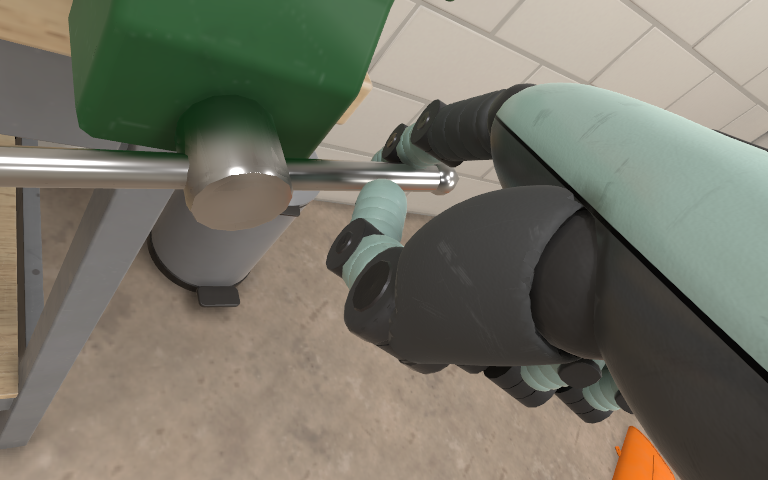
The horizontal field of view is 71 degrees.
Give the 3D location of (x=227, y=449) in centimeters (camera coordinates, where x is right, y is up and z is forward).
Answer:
(-30.9, -41.3, 107.1)

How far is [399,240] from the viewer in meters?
0.153

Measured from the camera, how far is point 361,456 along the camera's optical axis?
4.075ft

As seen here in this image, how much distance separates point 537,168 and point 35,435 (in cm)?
105.9

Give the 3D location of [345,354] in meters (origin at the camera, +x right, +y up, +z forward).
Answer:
(-0.098, -0.290, 1.377)

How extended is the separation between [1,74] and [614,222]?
1.173 feet

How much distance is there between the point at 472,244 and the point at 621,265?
0.023m

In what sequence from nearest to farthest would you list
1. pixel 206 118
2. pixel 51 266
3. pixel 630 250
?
pixel 630 250
pixel 206 118
pixel 51 266

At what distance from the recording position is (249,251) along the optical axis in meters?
1.133

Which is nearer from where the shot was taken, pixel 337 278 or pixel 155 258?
pixel 155 258

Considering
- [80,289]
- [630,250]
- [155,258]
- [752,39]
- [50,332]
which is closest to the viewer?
[630,250]

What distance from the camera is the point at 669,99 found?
1782 millimetres

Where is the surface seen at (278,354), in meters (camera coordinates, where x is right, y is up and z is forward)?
(-0.245, -0.266, 1.259)

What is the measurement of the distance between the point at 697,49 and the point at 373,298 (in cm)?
182.6

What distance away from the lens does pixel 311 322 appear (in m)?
1.368

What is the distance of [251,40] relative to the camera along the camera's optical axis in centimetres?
14.7

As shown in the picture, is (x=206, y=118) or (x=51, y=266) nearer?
(x=206, y=118)

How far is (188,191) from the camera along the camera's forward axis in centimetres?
14.6

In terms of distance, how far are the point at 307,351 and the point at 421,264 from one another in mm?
1263

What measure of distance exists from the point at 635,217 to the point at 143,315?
3.892ft

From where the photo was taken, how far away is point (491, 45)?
51.04 inches

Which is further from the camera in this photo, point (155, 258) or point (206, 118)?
point (155, 258)

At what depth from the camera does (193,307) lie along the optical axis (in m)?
1.196
